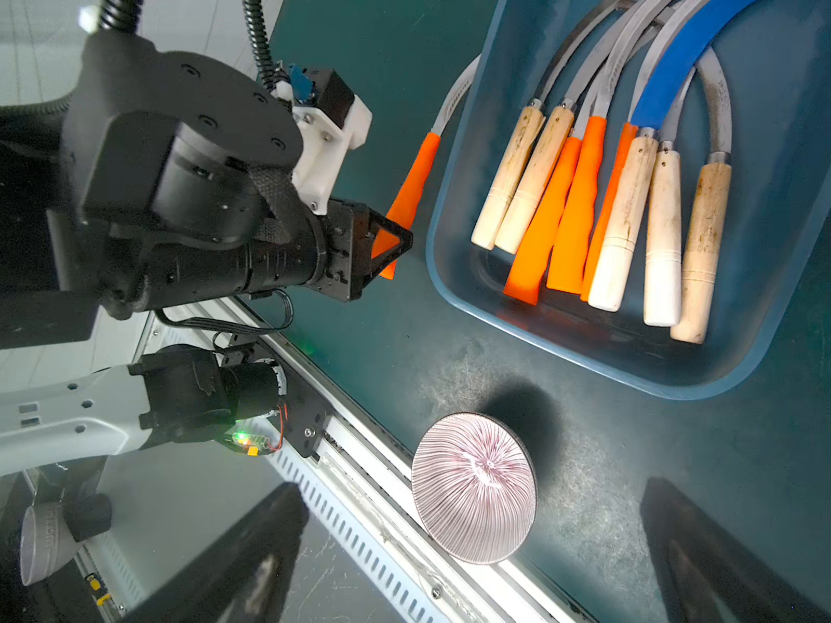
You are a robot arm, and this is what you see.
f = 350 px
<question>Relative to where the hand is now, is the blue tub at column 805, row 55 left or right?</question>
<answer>Hmm, right.</answer>
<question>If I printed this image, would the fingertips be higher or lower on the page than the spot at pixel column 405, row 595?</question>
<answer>The fingertips are higher in the image.</answer>
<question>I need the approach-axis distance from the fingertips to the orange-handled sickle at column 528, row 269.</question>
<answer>Still 23.6 cm.</answer>
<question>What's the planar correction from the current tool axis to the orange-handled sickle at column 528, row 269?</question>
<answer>It's 5.8 cm to the right and 2.5 cm down.</answer>
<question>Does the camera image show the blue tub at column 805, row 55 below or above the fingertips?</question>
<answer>In the camera image, the blue tub at column 805, row 55 is above the fingertips.</answer>
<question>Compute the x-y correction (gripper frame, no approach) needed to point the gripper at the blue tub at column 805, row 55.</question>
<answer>The in-plane displacement from the gripper axis to the blue tub at column 805, row 55 amounts to 25.4 cm to the right and 12.9 cm up.</answer>
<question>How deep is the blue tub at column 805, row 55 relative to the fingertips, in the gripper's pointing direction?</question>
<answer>Something like 25.1 cm.</answer>
